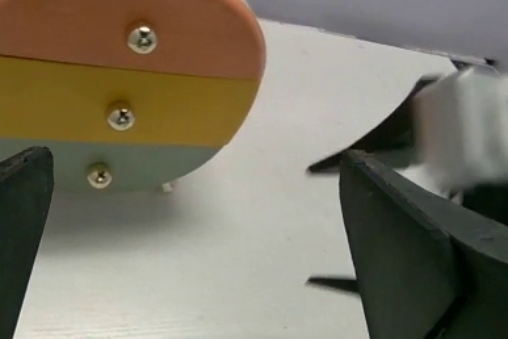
**How far is the yellow drawer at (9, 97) from where the fingertips are?**
The yellow drawer sits 24.9 cm from the gripper's fingertips.

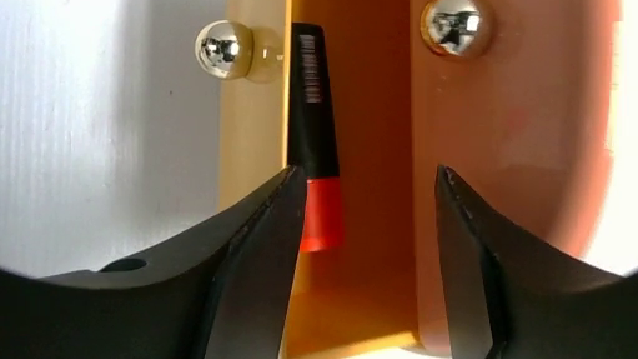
**How far is the shiny round knob at (455, 21) from where the fingertips are?**
The shiny round knob at (455, 21) sits 5.4 cm from the gripper's fingertips.

